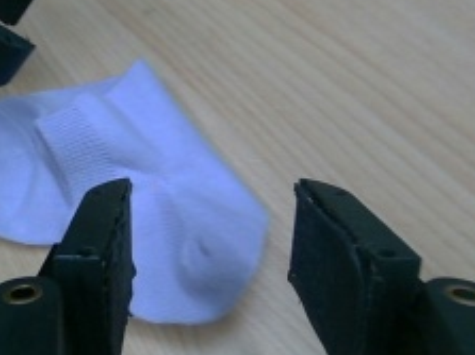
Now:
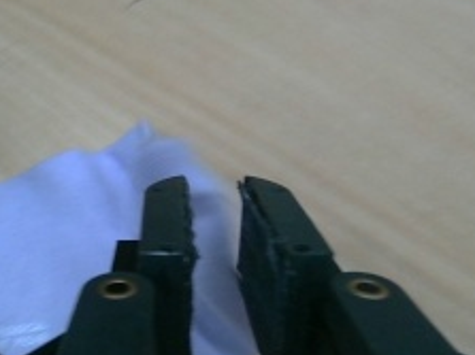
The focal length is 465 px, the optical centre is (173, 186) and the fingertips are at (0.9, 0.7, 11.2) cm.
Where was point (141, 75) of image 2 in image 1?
[296, 12]
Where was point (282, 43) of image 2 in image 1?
[426, 3]
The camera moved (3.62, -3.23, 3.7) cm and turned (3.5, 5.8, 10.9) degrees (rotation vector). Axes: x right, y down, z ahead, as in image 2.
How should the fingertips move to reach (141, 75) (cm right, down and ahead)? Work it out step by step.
Match in image 1: (296, 12)
Lens distortion: small
With the camera's turn undone = (296, 12) rotated by (-3.5, -5.8, -10.9) degrees = (214, 31)
Parallax in x = 214 − 141 = 73 px
Pixels from centre = 214 − 173 = 41 px
Depth = (focal length × move right − pixels from centre × move ahead) / parallax = (465 × 3.62 − 41 × 3.7) / 73 = (1683.3 − 151.7) / 73 = 1531.6 / 73 = 21.0 cm
Right of the camera = (x − centre x) × depth / focal length = (141 − 173) × 21.0 / 465 = -1.4 cm
Down from the camera = (y − centre y) × depth / focal length = (75 − 186) × 21.0 / 465 = -5.0 cm
From the fingertips = (right, down, depth) − fingertips = (-1.4, -5.0, 21.0) − (0.9, 0.7, 11.2) = (-2.3, -5.7, 9.8) cm
Is that point where the fingertips would close? no
